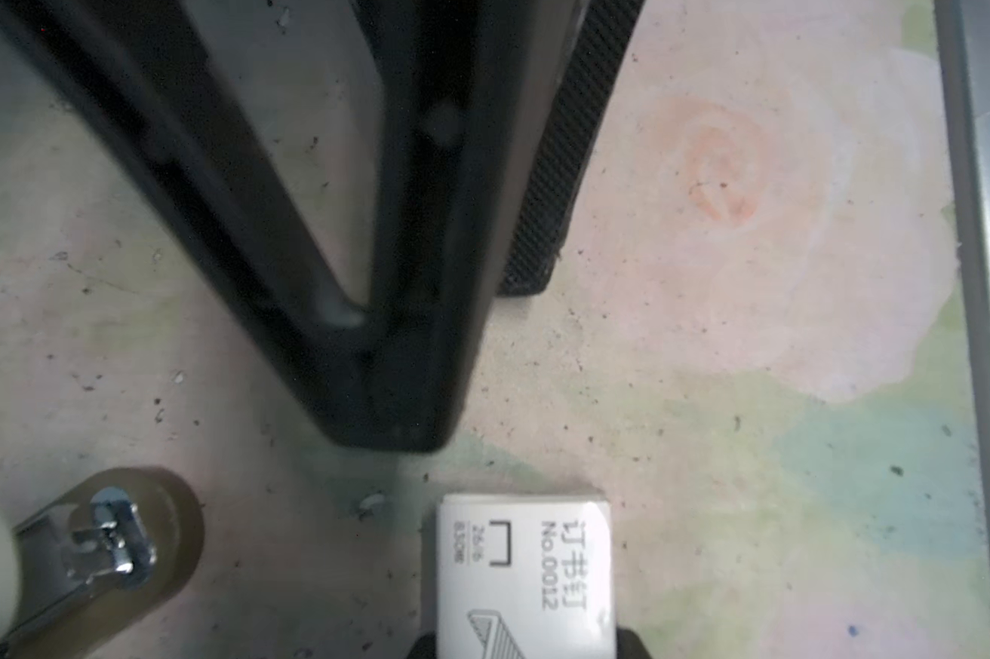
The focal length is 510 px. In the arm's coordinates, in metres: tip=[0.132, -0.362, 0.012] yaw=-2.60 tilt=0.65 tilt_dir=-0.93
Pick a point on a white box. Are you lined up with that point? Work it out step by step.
White box: pixel (524, 551)
Spot straight below the gripper: (518, 655)
Error right in the picture: about 0.002 m
Error up in the picture: about 0.019 m
Picture right, in the arm's axes = (cos(yaw), sin(yaw)) = (cos(-2.60), sin(-2.60)) = (-0.857, -0.516)
Picture up, in the arm's axes = (-sin(yaw), cos(yaw)) = (0.516, -0.857)
Move = error right * picture right + error up * picture up = 0.002 * (-0.857, -0.516) + 0.019 * (0.516, -0.857) = (0.008, -0.017) m
New position = tip + move = (0.132, -0.362) + (0.008, -0.017) = (0.140, -0.379) m
Length of the move = sqrt(0.008^2 + (-0.017)^2) = 0.019 m
Lined up (within 0.02 m)? 0.019 < 0.02, so yes
